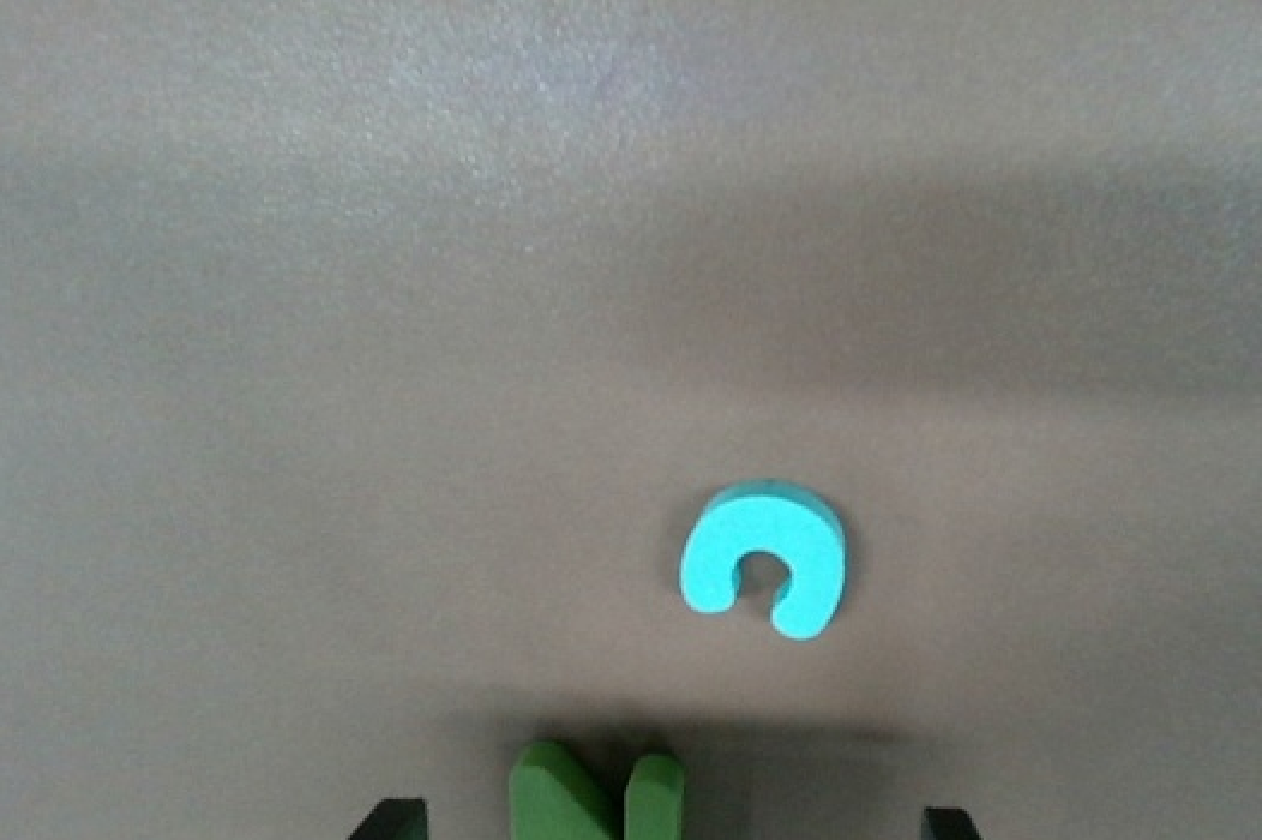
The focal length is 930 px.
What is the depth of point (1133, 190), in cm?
12.7
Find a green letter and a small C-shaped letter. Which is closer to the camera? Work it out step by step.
Green letter: at (562, 814), depth ≈ 16.0 cm
Small C-shaped letter: at (780, 519), depth ≈ 13.9 cm
Comparison: 13.9 < 16.0
Closer to the camera: small C-shaped letter
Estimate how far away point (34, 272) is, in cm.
14.7
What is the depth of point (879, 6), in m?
0.123
